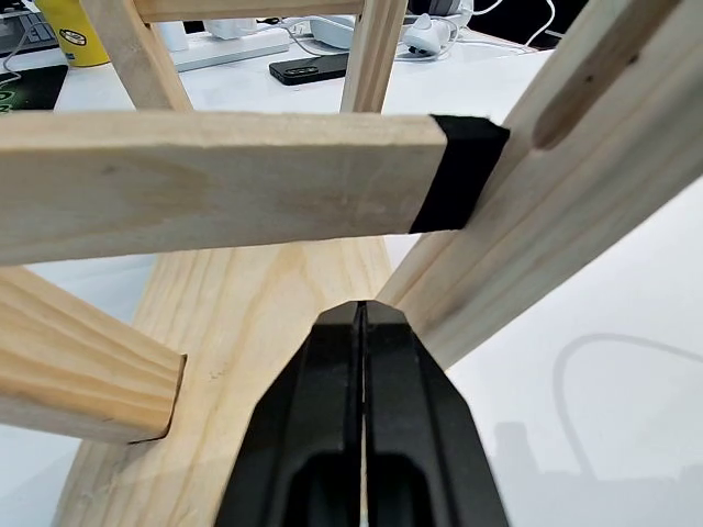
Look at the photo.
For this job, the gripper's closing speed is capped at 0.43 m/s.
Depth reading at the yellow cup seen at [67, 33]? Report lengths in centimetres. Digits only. 48.6
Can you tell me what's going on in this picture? A black gripper points toward a light wooden frame with a black band on one bar, standing on a white table with a phone, cables and other items behind it.
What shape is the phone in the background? The phone is a flat rectangle with rounded corners.
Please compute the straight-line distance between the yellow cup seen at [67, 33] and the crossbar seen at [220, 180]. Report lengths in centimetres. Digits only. 69.6
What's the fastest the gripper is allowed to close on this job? The gripper may close at up to 0.43 m/s.
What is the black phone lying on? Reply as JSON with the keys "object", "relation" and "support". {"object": "black phone", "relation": "on", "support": "white table"}
